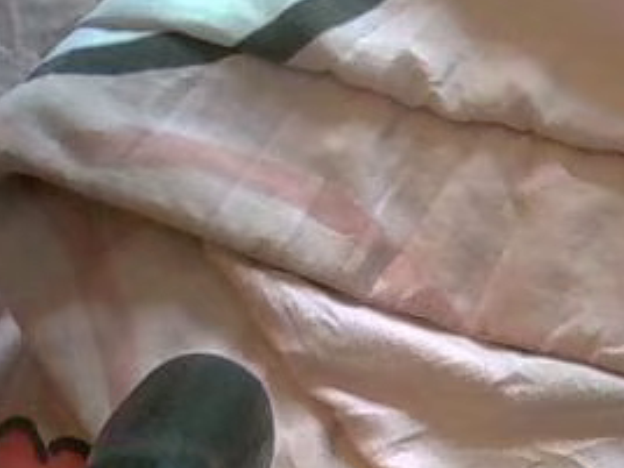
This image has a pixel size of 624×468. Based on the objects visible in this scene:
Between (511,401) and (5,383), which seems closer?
(511,401)

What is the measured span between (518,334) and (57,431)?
0.127 metres

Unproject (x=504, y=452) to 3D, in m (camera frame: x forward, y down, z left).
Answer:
(0.227, 0.054, -0.047)

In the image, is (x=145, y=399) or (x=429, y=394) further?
(x=429, y=394)

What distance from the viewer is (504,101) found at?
0.807ft

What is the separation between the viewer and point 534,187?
0.795 ft

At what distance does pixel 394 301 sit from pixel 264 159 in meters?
0.050

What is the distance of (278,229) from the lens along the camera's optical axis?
24.8cm

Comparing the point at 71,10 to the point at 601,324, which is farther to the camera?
the point at 71,10

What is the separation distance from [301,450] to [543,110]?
10.7 cm

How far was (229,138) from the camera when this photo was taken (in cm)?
25.2

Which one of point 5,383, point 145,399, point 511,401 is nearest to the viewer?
point 145,399

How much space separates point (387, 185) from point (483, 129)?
1.14 inches

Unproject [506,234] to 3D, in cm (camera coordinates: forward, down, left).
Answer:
(24.1, 0.0, -5.0)

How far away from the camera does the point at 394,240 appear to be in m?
0.246

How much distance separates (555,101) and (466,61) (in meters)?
0.026

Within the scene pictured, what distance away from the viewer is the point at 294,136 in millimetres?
253

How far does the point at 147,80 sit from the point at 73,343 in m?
0.072

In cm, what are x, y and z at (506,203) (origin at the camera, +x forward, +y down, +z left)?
(24.3, -0.8, -5.0)

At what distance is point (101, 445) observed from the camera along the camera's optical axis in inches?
3.27

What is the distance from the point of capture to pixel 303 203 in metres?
0.249

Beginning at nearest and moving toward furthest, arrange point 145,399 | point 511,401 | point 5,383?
point 145,399
point 511,401
point 5,383

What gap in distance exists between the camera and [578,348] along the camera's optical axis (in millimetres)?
230
